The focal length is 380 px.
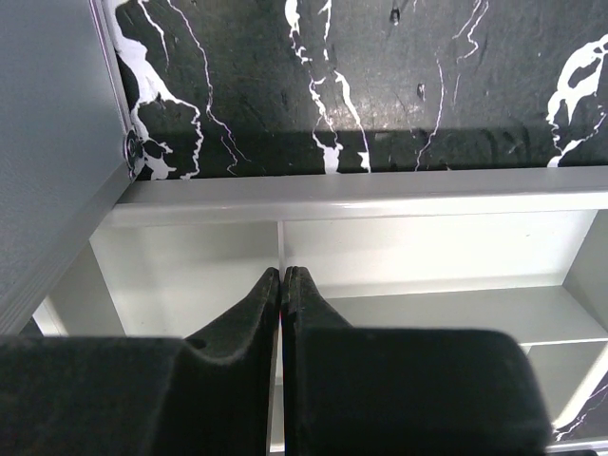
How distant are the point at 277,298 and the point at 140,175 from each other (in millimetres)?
74

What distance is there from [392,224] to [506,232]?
0.166ft

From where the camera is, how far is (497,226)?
15.7cm

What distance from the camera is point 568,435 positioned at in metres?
0.274

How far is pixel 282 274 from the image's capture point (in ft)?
0.471

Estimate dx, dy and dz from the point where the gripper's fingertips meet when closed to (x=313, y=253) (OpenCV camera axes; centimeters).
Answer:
(1.2, -0.8, 1.1)

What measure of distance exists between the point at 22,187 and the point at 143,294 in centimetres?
9.6

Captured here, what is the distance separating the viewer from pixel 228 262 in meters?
0.161

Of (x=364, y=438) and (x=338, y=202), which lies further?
(x=338, y=202)

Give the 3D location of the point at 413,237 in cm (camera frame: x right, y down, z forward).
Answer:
(4.6, 0.2, 15.7)

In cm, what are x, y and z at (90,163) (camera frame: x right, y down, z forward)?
(-6.1, -1.9, 10.6)

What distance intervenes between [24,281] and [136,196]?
5.0 cm

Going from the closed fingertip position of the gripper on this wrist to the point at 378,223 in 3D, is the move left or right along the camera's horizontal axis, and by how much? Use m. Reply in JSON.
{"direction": "right", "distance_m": 0.038}

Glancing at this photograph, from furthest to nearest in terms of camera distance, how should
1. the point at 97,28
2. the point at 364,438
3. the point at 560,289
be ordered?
the point at 560,289
the point at 97,28
the point at 364,438

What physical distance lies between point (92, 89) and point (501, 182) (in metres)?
0.138

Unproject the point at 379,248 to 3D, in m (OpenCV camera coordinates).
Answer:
(0.032, 0.007, 0.160)

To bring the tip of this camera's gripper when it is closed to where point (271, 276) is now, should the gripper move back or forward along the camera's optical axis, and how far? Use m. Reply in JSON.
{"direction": "back", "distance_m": 0.024}

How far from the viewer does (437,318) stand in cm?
16.6

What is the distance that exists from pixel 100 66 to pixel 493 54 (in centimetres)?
12.7

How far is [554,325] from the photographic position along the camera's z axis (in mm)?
162

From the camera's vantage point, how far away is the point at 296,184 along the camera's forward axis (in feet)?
0.439

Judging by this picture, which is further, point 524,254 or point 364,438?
point 524,254

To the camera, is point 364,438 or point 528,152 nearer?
point 364,438

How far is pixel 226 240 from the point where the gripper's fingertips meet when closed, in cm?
2.8

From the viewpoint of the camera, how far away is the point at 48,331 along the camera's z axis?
0.137m

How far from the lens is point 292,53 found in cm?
12.1

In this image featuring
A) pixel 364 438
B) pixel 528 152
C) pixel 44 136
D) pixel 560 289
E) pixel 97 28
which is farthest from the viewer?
pixel 560 289
